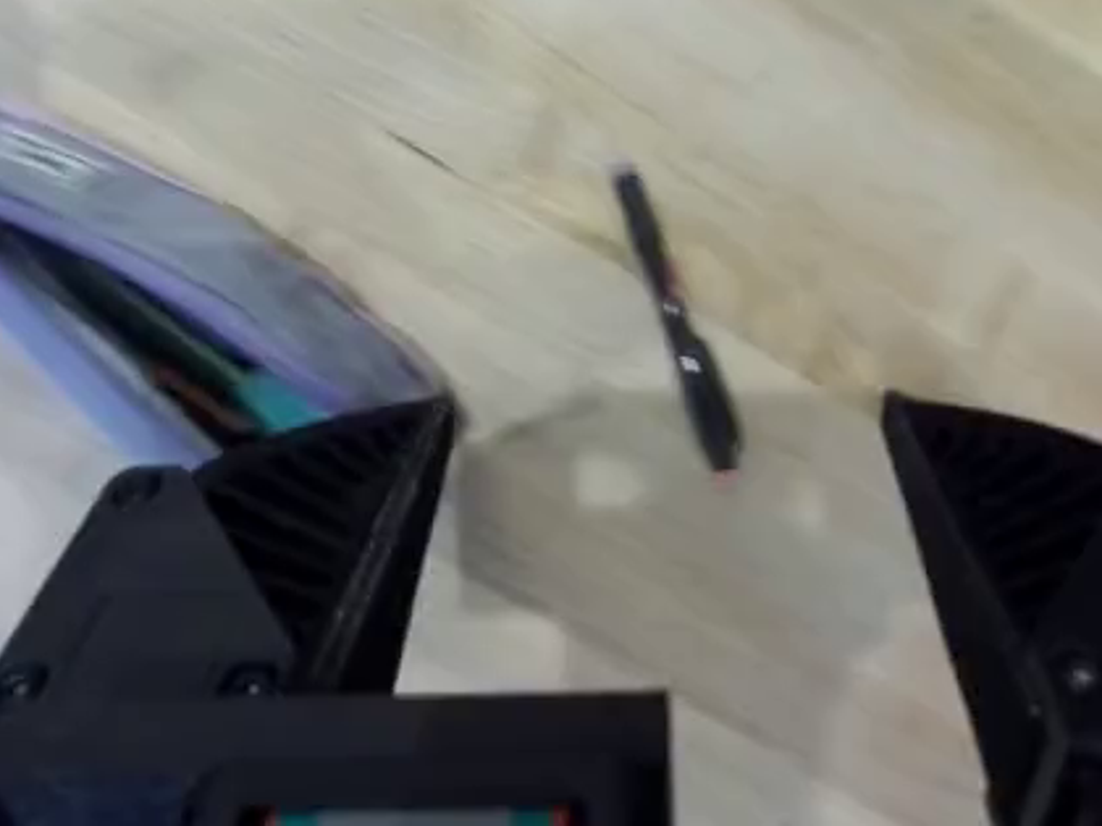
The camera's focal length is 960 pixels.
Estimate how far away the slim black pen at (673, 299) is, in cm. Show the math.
True span ≈ 12.9 cm
Endpoints: (630, 169), (730, 470)
Span in pixels = √((730 − 630)² + (470 − 169)²) = 317 px
Depth = focal length × true span / span in pixels = 960 × 12.9 / 317 = 39.1 cm
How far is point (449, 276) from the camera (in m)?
0.387
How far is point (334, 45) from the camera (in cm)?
39.1
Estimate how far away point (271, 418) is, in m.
0.329
